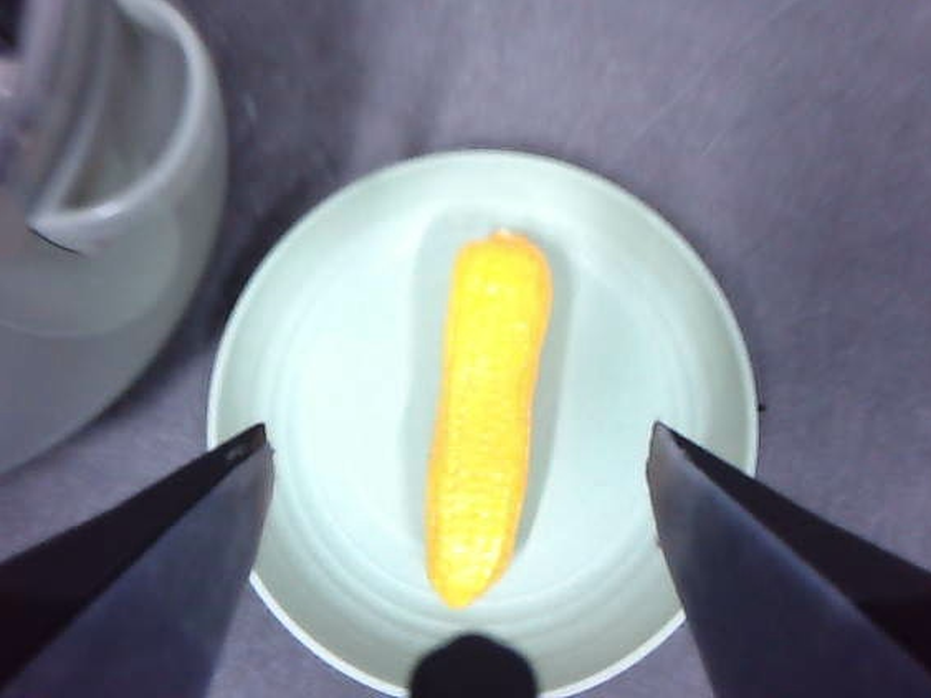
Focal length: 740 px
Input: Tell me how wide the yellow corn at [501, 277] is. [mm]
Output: 33 millimeters
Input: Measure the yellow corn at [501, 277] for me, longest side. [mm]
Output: 134 millimeters
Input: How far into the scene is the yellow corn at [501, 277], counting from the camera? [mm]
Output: 269 millimeters
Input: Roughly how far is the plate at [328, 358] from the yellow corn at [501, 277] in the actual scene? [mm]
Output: 83 millimeters
